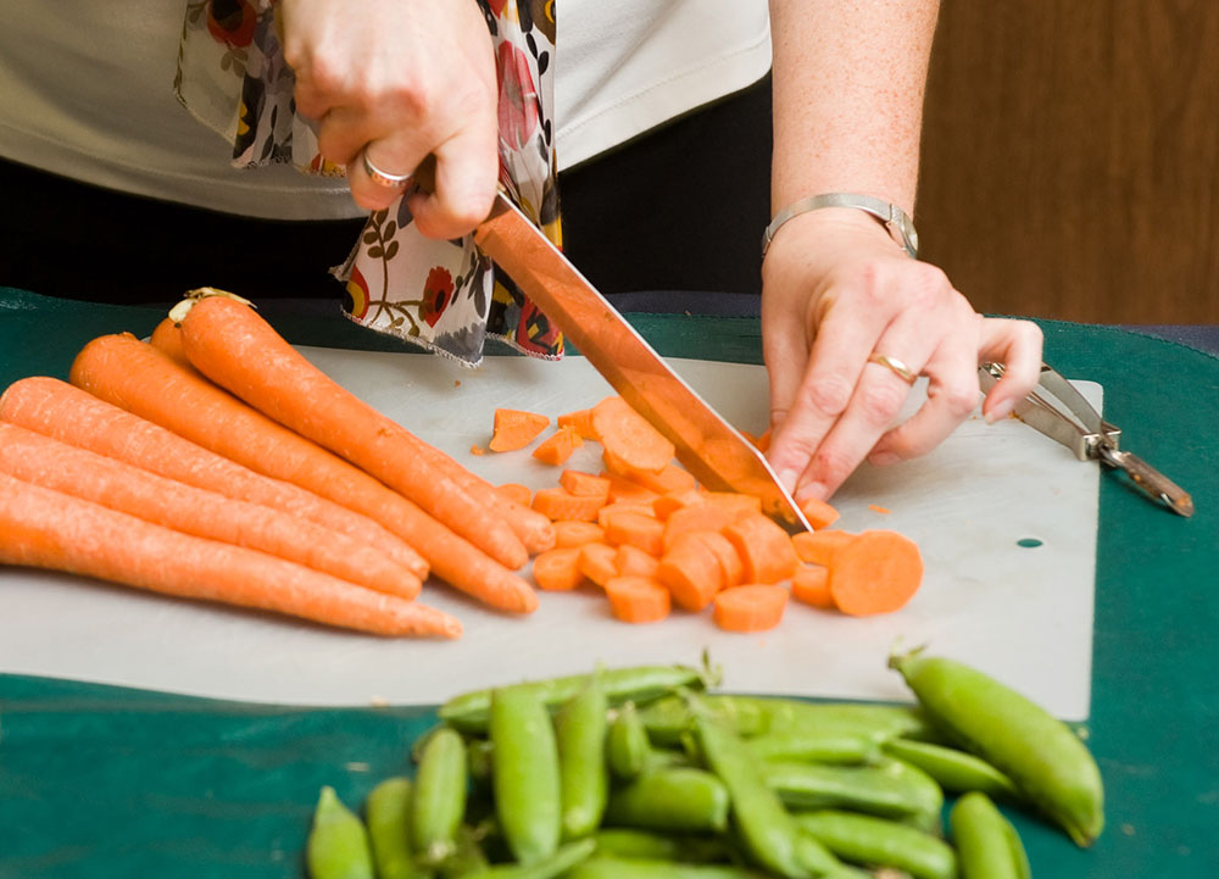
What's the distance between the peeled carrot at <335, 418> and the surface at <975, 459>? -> ~26.3 cm
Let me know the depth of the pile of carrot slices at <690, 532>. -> ~72.7 cm
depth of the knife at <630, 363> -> ~78.5 cm
